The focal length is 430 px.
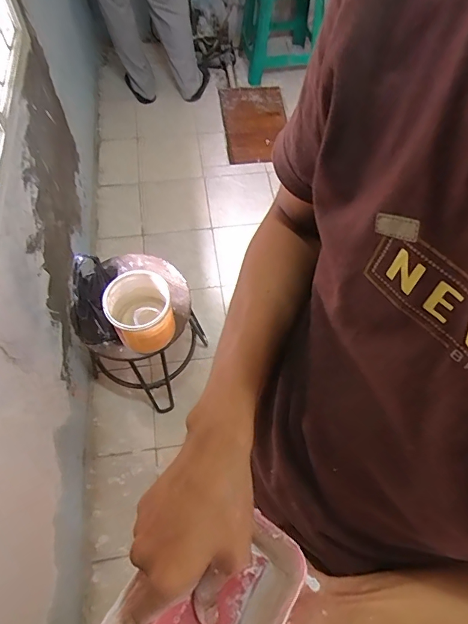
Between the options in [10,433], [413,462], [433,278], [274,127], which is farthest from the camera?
[274,127]

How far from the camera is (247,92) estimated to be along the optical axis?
2358mm

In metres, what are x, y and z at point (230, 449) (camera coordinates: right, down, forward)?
(-0.003, 0.098, 0.307)

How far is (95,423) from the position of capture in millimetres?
1479

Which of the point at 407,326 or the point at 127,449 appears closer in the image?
the point at 407,326

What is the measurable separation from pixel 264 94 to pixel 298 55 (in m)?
0.401

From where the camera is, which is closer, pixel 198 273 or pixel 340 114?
pixel 340 114

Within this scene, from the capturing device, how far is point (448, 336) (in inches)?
9.04

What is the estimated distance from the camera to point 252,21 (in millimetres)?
2409

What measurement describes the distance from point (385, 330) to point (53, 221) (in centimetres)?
135.7

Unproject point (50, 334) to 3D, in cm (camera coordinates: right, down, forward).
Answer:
(-52.6, 6.5, 123.6)

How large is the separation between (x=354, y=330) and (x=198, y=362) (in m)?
1.297

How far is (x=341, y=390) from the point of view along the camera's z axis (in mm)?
325

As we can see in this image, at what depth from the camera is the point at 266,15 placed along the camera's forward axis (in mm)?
2184

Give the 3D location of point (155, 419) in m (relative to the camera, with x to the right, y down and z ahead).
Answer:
(-0.271, 0.370, 1.487)

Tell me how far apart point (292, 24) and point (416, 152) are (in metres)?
2.667

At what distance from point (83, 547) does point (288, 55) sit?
2.610 meters

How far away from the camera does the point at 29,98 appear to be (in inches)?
50.59

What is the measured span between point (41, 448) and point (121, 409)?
1.462 ft

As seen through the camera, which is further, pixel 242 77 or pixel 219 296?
pixel 242 77

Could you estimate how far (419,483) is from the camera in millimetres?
283

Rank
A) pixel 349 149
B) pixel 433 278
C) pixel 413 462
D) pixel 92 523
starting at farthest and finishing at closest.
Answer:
pixel 92 523 → pixel 413 462 → pixel 349 149 → pixel 433 278

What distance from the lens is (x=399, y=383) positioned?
0.271m
